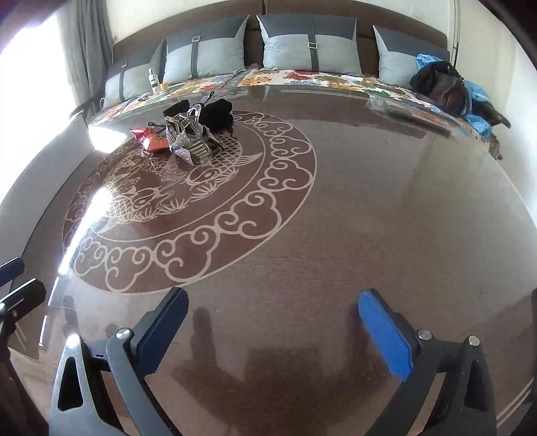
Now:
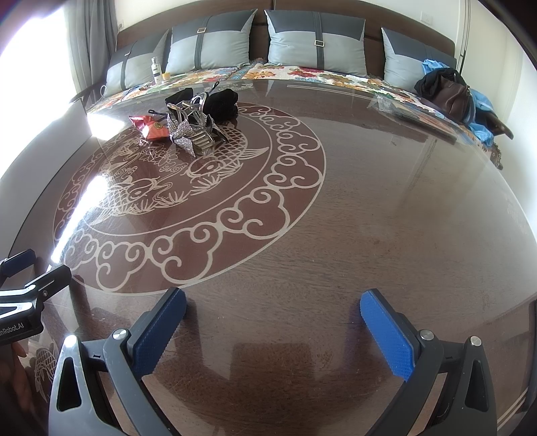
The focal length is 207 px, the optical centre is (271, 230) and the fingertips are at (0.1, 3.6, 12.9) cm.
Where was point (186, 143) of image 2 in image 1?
[185, 154]
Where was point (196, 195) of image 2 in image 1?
[195, 201]
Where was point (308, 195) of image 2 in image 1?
[299, 196]
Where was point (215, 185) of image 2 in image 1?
[213, 192]
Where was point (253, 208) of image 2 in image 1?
[247, 211]
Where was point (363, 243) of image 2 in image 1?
[353, 239]
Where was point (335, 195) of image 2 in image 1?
[325, 194]
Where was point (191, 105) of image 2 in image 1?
[187, 117]
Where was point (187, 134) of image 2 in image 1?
[185, 145]
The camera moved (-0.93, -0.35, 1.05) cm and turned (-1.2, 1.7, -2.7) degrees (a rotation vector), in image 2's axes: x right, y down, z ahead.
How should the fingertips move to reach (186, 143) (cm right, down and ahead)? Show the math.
In image 1: (185, 154)
Lens distortion: too large to triangulate
Estimated depth ~ 19.0 cm
Right of the camera ~ -8.9 cm
Down from the camera ~ -9.0 cm
From the fingertips = (right, down, depth) - fingertips = (-8.9, -9.0, 19.0) - (0.1, 3.6, 12.9) = (-9.0, -12.6, 6.1) cm
Between the fingers? no
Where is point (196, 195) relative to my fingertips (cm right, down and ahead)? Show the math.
In image 1: (195, 201)
Lens distortion: small
Without the rotation = (195, 201) rotated by (1.2, -1.7, 2.7) degrees = (189, 192)
Parallax in x = 189 - 196 = -7 px, too small to triangulate
Estimated depth ~ 16.4 cm
Right of the camera ~ -6.3 cm
Down from the camera ~ -3.0 cm
From the fingertips = (right, down, depth) - fingertips = (-6.3, -3.0, 16.4) - (0.1, 3.6, 12.9) = (-6.4, -6.6, 3.5) cm
Between the fingers? no
